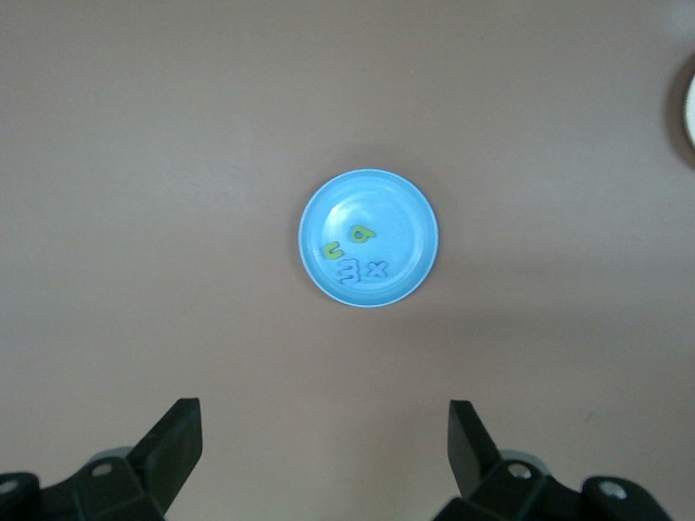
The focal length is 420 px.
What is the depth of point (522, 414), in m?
0.663
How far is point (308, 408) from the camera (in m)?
0.661
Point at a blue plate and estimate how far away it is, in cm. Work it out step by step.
Location: (402, 217)
Edges: (299, 238), (438, 238)
Size in the image = 438 - 299 = 139 px
Physical size ≈ 20.0 cm
Depth = focal length · physical size / size in the image = 420 · 20.0 / 139 = 60.4 cm
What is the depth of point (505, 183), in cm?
62.2
